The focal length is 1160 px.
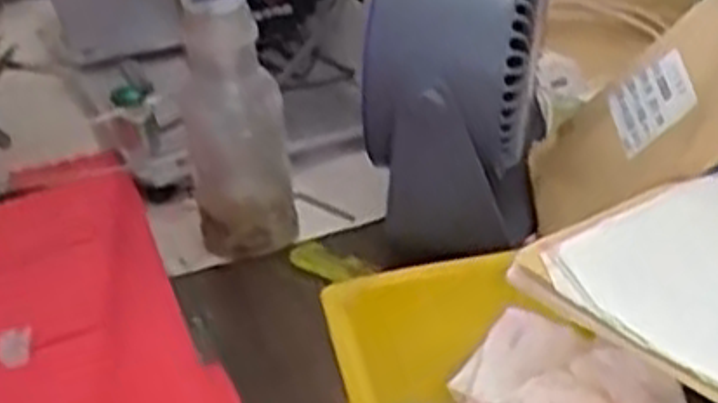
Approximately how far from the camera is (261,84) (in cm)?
66.9

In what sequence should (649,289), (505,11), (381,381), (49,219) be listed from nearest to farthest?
(649,289), (381,381), (505,11), (49,219)

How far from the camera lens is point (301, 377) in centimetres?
70.3

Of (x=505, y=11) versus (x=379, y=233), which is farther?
(x=379, y=233)

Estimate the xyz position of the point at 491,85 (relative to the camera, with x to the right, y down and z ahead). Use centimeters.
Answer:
(6.9, -6.1, 60.7)

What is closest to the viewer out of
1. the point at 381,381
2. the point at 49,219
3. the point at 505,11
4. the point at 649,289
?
the point at 649,289

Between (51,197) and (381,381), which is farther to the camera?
(51,197)

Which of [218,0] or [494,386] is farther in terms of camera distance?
[218,0]

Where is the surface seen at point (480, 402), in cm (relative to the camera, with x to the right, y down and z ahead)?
(5.3, 8.8, 50.3)

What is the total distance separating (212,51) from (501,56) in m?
0.168

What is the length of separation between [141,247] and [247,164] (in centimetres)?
7.4

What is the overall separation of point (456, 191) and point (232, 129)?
0.130 m

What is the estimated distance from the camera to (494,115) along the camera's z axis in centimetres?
61.4

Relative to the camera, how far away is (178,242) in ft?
2.337

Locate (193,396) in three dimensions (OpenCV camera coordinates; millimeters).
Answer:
(-73, 87, 521)

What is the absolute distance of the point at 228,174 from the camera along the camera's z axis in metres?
0.660

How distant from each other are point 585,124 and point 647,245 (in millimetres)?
202

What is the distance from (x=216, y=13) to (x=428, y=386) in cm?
23.3

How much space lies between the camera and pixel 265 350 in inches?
27.63

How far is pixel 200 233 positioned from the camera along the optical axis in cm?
69.8

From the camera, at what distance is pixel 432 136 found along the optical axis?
2.080 feet

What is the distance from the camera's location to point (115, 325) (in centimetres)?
58.7

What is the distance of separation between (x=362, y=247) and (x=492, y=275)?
193 mm
